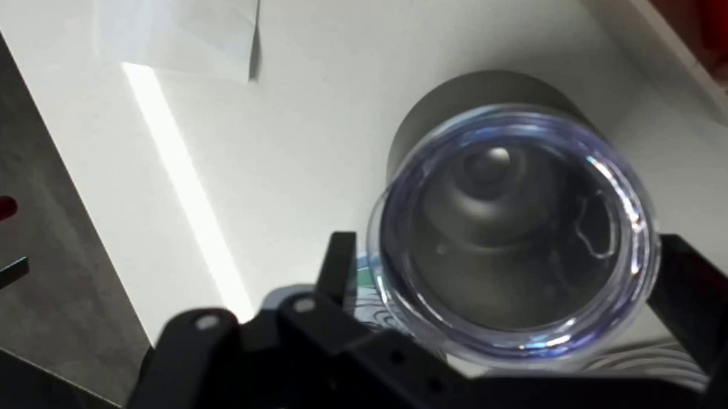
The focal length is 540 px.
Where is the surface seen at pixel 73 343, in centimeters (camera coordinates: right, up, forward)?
(-75.5, -36.1, 147.1)

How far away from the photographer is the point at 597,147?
144mm

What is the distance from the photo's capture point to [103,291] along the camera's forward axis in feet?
4.61

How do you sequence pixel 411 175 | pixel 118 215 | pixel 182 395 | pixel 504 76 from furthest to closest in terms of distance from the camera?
pixel 118 215, pixel 504 76, pixel 411 175, pixel 182 395

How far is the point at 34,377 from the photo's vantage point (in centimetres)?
151.5

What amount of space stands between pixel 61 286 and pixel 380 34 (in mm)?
1416

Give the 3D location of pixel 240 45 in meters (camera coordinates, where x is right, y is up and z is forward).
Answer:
(-0.061, 0.078, 0.269)

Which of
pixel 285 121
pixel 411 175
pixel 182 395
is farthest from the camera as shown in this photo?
pixel 285 121

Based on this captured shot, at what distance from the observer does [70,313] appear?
1.44 meters

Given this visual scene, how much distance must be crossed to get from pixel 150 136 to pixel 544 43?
0.681 ft

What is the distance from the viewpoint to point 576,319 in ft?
0.52

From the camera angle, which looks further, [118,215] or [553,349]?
[118,215]

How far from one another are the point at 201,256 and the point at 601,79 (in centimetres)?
23.3

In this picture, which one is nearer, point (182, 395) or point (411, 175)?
point (182, 395)

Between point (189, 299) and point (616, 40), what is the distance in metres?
0.27

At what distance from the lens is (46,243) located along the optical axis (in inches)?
54.32

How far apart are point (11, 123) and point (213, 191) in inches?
48.41

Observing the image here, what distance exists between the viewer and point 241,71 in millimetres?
273

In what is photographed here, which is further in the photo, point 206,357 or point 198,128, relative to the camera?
point 198,128

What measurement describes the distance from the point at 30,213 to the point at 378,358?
4.917 ft

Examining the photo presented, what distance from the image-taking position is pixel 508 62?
25.6 cm

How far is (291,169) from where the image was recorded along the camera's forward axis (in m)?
0.29

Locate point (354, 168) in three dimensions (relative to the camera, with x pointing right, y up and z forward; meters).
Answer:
(-0.005, 0.019, 0.284)
